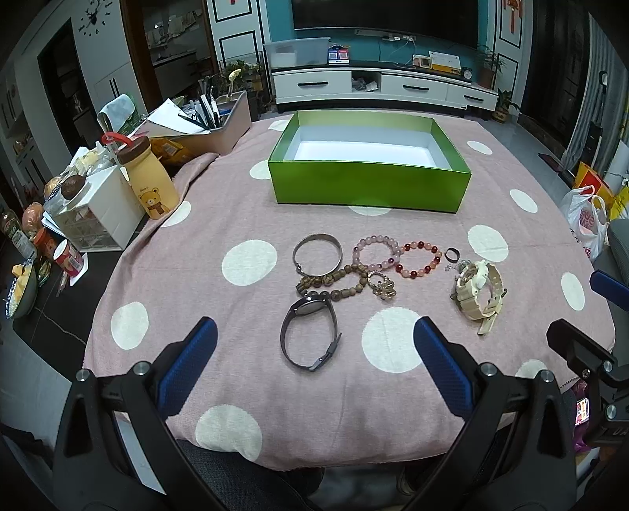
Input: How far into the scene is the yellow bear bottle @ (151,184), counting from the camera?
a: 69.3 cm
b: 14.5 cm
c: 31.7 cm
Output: c
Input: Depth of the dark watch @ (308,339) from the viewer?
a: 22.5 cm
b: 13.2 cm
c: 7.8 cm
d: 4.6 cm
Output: a
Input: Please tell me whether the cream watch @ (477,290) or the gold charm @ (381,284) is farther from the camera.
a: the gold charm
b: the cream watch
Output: a
